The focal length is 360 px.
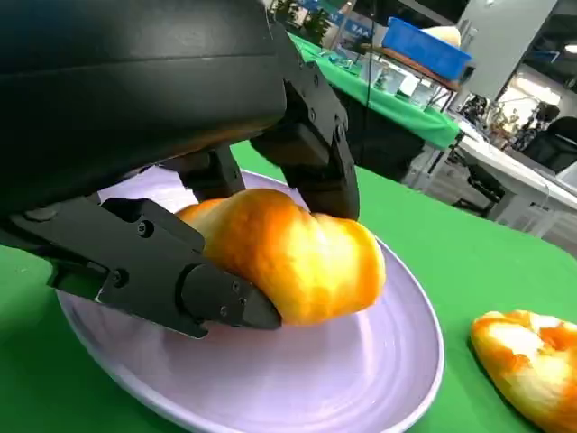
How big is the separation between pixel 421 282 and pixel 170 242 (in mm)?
240

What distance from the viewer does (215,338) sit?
15.1 centimetres

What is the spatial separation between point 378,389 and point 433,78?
936mm

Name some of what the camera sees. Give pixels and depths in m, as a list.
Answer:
- plate (343, 379): 0.159 m
- bread (288, 258): 0.123 m

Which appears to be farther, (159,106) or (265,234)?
(265,234)

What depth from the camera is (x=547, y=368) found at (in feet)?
0.633

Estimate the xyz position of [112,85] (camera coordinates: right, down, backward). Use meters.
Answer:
(-0.029, -0.022, -0.057)

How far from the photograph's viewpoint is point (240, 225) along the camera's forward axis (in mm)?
125

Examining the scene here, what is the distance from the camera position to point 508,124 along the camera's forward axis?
4.700 metres

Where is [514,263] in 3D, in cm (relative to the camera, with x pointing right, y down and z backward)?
(26.6, 5.6, -42.4)

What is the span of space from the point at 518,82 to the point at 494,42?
14.866 feet

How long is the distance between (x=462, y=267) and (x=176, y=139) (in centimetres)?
34.3

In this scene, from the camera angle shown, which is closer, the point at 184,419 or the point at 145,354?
the point at 184,419

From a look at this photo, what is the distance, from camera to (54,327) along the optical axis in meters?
0.131

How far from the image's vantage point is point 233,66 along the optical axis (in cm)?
7.5

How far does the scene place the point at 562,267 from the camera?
1.642 ft

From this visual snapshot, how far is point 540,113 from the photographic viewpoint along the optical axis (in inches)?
174.03

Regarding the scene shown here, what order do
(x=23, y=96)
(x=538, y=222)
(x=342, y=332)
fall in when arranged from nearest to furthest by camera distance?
(x=23, y=96) < (x=342, y=332) < (x=538, y=222)
